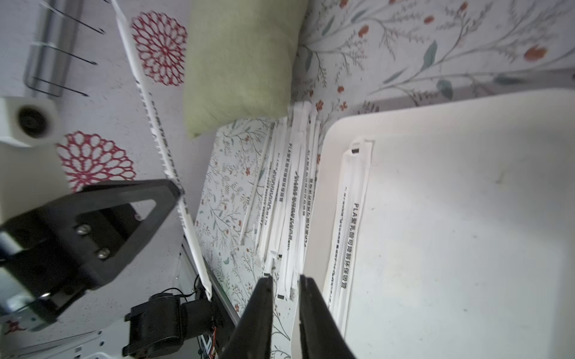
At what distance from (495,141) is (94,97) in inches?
28.62

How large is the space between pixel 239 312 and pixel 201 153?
47.0cm

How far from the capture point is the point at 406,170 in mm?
205

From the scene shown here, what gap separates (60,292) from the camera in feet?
0.391

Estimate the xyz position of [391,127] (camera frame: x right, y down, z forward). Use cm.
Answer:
(11.1, -4.7, 20.9)

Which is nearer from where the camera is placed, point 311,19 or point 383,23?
point 383,23

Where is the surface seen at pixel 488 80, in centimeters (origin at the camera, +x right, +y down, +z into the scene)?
(17.4, -7.6, 17.2)

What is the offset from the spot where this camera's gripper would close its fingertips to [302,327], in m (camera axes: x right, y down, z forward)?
(0.006, 0.003, -0.019)

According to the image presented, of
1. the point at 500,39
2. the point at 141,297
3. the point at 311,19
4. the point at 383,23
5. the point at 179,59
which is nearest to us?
the point at 500,39

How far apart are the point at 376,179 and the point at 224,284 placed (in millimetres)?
393

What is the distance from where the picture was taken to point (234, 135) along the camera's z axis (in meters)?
0.521

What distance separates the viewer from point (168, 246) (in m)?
0.677

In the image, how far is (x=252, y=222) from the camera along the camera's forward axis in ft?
1.315

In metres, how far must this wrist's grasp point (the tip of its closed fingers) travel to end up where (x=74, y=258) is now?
0.139

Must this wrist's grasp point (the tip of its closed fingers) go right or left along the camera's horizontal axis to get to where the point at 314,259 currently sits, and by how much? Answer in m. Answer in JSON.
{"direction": "right", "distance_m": 0.034}

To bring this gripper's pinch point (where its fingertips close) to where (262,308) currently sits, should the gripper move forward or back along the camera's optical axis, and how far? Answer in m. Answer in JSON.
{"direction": "back", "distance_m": 0.020}

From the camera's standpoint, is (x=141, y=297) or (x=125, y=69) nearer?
(x=125, y=69)

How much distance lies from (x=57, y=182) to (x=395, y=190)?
27.4 centimetres

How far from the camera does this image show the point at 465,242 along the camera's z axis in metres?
0.164

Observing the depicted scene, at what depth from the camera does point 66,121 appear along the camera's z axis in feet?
1.527

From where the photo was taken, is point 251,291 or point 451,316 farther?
point 251,291

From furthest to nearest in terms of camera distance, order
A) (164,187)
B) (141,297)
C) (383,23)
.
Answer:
(141,297), (383,23), (164,187)

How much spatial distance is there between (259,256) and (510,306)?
310 mm

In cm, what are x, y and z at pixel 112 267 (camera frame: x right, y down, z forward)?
(-11.7, 5.8, 13.5)

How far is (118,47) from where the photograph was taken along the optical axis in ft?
1.622

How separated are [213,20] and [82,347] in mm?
500

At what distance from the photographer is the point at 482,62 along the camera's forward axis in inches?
6.94
